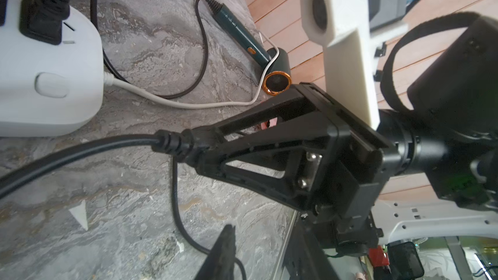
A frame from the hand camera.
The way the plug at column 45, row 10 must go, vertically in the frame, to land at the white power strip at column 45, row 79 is down.
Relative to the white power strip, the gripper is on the right.
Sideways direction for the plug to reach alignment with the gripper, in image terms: right.
